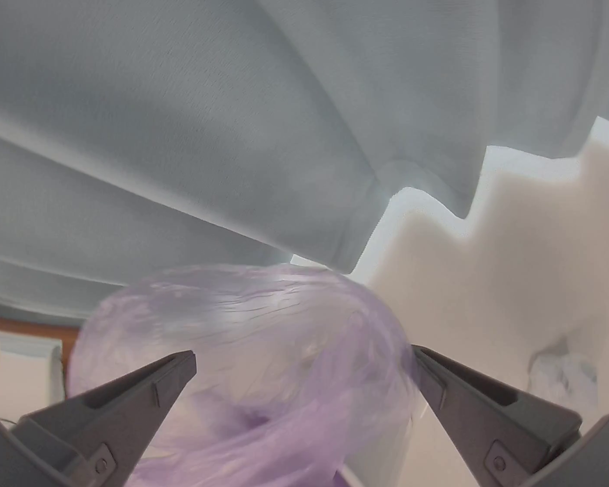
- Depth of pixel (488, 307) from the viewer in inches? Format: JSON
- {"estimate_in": 11.0}
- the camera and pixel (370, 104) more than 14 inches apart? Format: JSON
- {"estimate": false}
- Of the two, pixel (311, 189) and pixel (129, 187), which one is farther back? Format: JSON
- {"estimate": "pixel (311, 189)"}
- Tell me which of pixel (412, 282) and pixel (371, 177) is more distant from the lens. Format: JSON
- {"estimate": "pixel (412, 282)"}
